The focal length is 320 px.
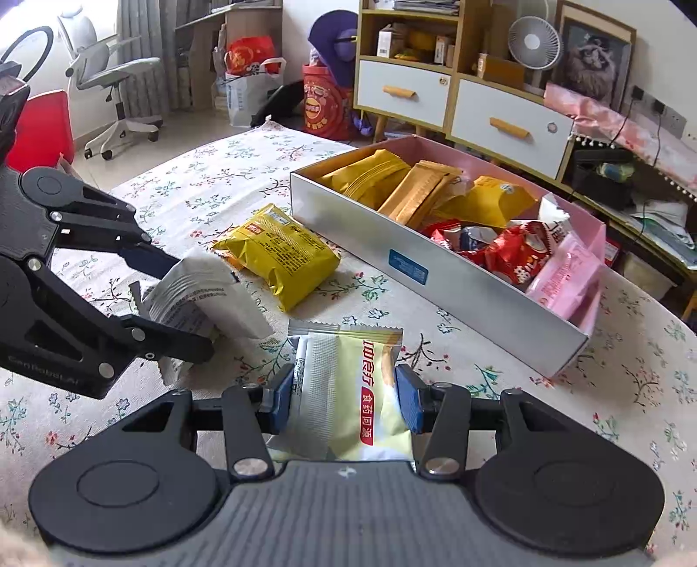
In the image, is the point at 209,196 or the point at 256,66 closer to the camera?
the point at 209,196

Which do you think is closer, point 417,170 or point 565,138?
point 417,170

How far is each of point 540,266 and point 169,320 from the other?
23.2 centimetres

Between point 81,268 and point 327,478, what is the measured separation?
0.32 m

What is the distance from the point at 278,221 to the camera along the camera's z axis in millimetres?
233

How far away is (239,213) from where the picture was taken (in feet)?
0.99

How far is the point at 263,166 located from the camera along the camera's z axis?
1.250ft

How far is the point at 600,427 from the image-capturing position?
15.1 centimetres

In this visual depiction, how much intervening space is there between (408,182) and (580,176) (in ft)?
2.58

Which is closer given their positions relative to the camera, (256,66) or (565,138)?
(565,138)

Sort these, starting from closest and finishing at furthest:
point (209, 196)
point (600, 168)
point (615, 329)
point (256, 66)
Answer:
point (615, 329) → point (209, 196) → point (600, 168) → point (256, 66)

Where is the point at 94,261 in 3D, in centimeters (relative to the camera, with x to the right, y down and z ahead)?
(-24.5, -3.5, 24.6)

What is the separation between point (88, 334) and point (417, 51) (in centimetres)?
125.6

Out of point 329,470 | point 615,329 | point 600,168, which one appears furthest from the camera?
point 600,168

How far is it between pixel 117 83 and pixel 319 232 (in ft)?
6.22

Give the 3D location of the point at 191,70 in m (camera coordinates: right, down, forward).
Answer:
(-1.067, -1.560, 1.646)

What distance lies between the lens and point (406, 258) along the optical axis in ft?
0.70

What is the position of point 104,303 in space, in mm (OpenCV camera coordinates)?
(-195, 5, 210)

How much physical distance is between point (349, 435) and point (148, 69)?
2040mm

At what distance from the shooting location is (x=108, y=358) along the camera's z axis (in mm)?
107

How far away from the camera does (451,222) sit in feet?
0.71

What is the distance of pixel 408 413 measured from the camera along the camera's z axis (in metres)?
0.11

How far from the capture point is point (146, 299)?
0.497 feet
